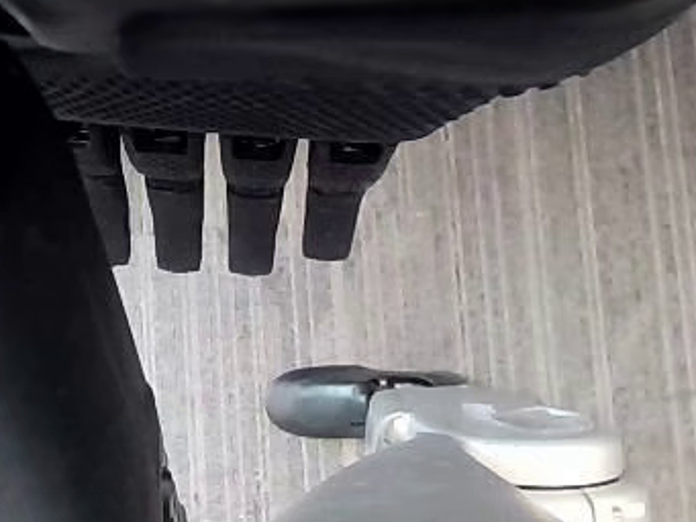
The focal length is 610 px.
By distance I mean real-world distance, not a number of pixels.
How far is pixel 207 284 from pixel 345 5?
1.882 ft

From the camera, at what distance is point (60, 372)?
0.178ft

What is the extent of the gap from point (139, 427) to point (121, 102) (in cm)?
3.8

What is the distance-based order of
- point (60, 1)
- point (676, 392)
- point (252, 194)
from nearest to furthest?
1. point (60, 1)
2. point (252, 194)
3. point (676, 392)

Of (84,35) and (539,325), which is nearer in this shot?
(84,35)

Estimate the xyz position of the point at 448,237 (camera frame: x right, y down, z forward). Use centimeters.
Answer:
(9.2, -2.2, 60.7)

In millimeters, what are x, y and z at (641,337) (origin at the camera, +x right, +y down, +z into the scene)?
(259, 70, 600)

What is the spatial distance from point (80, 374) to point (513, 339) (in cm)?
57.3

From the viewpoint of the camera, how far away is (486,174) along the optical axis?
24.14 inches

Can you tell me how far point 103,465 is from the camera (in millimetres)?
59

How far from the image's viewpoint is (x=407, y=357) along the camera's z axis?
59.5 centimetres

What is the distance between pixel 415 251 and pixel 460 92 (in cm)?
53.1

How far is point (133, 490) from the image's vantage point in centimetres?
6.5

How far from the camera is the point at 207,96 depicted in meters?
0.07

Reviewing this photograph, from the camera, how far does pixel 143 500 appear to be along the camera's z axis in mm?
67

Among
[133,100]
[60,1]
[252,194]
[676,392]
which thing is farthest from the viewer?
[676,392]

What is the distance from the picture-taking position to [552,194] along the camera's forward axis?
2.004 feet

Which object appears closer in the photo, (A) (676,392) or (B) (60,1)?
(B) (60,1)

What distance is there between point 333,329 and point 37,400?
0.55 metres

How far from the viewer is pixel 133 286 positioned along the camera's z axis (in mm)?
611

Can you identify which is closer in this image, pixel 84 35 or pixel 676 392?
pixel 84 35

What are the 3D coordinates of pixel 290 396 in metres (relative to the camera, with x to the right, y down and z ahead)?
(-0.052, 0.122, 0.545)
